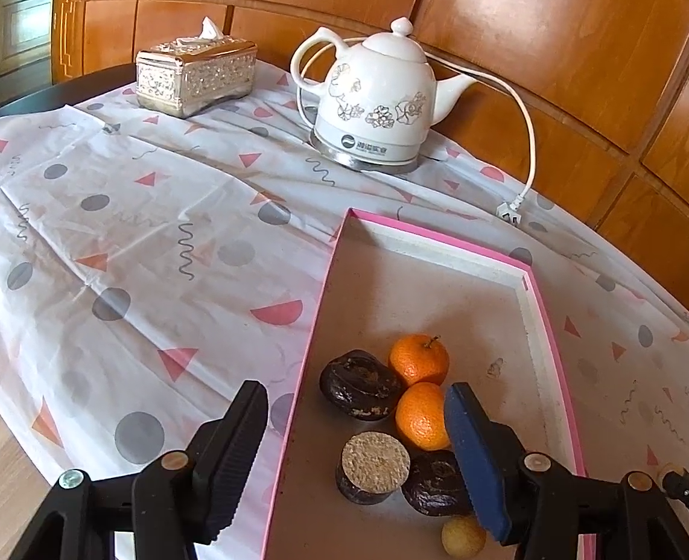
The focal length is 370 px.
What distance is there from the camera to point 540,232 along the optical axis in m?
0.46

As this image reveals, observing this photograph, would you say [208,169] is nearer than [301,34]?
Yes

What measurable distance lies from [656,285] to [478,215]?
1.197 ft

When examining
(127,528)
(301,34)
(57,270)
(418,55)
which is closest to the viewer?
(127,528)

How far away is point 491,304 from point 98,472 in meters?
0.33

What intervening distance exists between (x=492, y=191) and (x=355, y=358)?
39.0cm

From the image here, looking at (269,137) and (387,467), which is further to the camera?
(269,137)

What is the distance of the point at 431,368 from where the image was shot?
0.21m

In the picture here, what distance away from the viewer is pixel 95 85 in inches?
20.19

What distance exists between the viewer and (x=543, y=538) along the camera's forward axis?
0.159 feet

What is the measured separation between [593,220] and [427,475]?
498 millimetres

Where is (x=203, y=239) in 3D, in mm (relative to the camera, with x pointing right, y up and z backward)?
(-119, 35, -296)

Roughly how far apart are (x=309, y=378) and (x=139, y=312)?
12.5 cm

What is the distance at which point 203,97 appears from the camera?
0.47 metres

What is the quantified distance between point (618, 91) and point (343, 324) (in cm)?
48.7

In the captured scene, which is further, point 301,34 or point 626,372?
point 301,34

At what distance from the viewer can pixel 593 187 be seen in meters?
0.45

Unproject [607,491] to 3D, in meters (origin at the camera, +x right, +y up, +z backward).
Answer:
(0.062, -0.050, -0.060)

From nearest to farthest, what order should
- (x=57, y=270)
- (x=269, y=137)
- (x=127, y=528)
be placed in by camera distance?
(x=127, y=528)
(x=57, y=270)
(x=269, y=137)

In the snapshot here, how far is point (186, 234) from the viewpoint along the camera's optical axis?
295 mm

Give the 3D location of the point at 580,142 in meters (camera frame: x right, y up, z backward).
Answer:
(0.338, 0.201, -0.430)

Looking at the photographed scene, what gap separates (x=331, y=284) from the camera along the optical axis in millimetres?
286

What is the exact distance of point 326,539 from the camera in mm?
156
